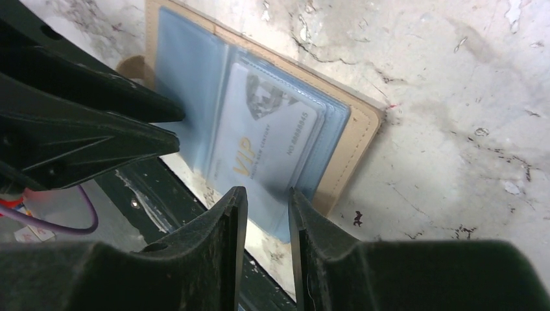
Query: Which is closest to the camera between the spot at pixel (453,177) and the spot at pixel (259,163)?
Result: The spot at pixel (453,177)
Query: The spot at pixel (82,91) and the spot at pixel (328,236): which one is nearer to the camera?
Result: The spot at pixel (328,236)
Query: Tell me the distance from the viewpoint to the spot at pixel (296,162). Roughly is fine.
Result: About 6 inches
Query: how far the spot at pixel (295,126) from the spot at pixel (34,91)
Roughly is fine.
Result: About 5 inches
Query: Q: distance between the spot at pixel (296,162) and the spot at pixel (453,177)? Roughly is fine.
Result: About 3 inches
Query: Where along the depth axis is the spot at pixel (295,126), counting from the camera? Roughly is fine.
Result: About 6 inches
